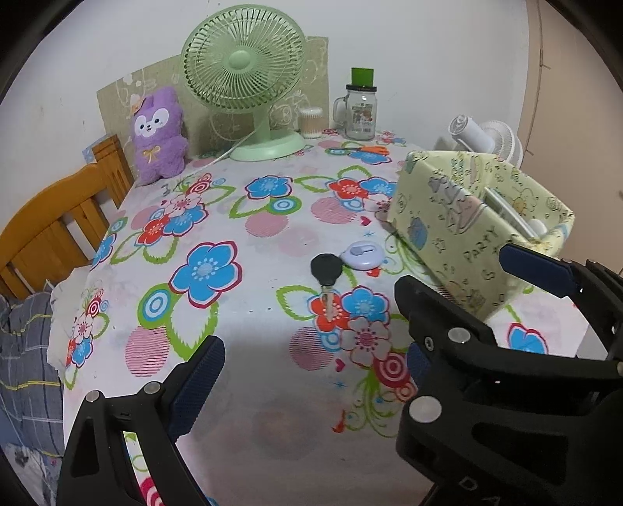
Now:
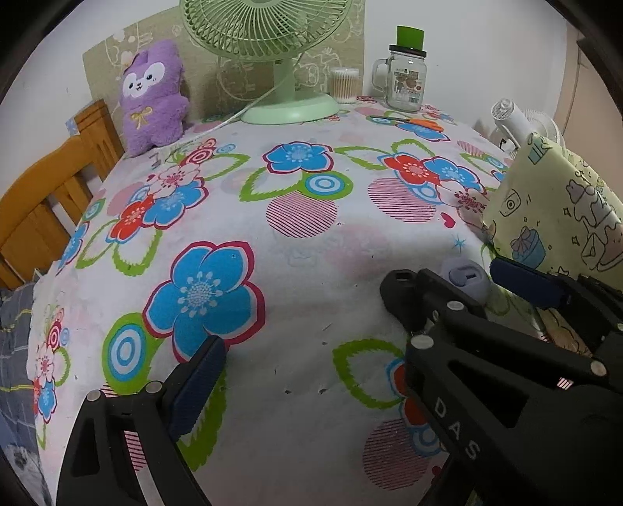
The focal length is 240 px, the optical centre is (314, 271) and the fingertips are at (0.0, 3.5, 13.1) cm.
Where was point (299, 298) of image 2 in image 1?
[261, 267]
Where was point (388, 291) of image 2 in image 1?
[314, 264]
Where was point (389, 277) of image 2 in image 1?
[317, 257]
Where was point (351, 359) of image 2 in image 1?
[286, 295]
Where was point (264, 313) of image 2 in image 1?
[241, 275]
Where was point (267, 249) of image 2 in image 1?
[245, 244]
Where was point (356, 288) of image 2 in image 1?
[293, 261]
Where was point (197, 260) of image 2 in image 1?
[203, 253]
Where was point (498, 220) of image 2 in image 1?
[396, 216]
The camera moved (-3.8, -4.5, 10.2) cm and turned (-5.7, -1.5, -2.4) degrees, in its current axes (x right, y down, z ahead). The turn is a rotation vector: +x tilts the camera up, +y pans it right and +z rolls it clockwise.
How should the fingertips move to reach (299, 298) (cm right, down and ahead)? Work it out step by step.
In image 1: (261, 267)
Lens distortion: small
Without the rotation = (261, 267) rotated by (5.7, 1.5, 2.4) degrees = (268, 241)
Disparity in y = 241 - 298 = -57 px
Pixels from centre = 241 - 271 = -30 px
Depth = (focal length · move down - pixels from centre · move ahead) / disparity = (240 · (-4.5) - (-30) · 10.2) / (-57) = (-1080 - (-306)) / (-57) = -774 / (-57) = 13.6 cm
Right of the camera = (x - centre x) · depth / focal length = (299 - 314) · 13.6 / 240 = -0.8 cm
Down from the camera = (y - centre y) · depth / focal length = (298 - 271) · 13.6 / 240 = 1.5 cm
From the fingertips = (right, down, depth) - fingertips = (-0.8, 1.5, 13.6) - (0.0, 3.5, 13.1) = (-0.8, -2.0, 0.5) cm
Between the fingers? maybe
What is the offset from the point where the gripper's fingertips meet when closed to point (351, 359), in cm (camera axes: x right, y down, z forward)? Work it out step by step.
In image 1: (286, 295)
Lens distortion: small
Without the rotation = (286, 295) rotated by (5.7, 1.5, 2.4) degrees = (292, 270)
Disparity in y = 270 - 359 = -89 px
Pixels from centre = 270 - 271 = -1 px
Depth = (focal length · move down - pixels from centre · move ahead) / disparity = (240 · (-4.5) - (-1) · 10.2) / (-89) = (-1080 - (-10.2)) / (-89) = -1069.8 / (-89) = 12.0 cm
Right of the camera ≈ 1.9 cm
Down from the camera ≈ 4.7 cm
From the fingertips = (right, down, depth) - fingertips = (1.9, 4.7, 12.0) - (0.0, 3.5, 13.1) = (1.9, 1.2, -1.1) cm
Between the fingers? yes
